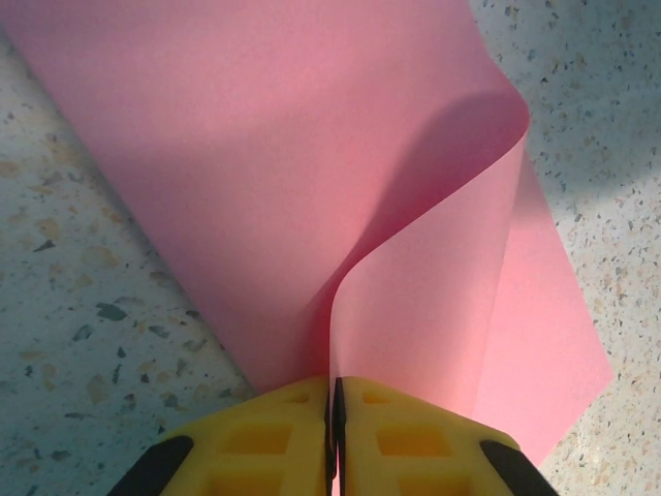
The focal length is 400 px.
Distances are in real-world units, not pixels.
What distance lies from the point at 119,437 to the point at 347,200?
0.218 feet

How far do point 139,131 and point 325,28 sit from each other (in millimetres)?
44

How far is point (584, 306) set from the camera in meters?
0.127

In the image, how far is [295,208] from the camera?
0.086 metres

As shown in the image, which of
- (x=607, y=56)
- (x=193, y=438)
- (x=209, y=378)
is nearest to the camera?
(x=193, y=438)

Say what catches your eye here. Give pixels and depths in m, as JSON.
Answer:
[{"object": "sheet", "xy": [258, 155], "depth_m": 0.082}]

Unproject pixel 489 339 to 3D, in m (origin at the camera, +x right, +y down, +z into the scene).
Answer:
(0.045, 0.026, 0.114)

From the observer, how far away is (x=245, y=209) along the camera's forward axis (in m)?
0.082

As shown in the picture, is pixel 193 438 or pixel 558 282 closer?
pixel 193 438

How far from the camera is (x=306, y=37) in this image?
84mm

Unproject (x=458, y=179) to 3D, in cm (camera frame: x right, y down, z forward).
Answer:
(3.3, -1.7, 10.2)

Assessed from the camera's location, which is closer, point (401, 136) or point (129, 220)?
point (129, 220)

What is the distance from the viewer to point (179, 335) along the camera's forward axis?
0.079 meters

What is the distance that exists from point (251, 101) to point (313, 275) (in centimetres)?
3.8

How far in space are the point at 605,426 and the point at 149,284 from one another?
152 mm

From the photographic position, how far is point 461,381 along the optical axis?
10.9cm

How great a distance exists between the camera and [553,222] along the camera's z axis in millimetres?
118

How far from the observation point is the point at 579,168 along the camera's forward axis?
120 mm
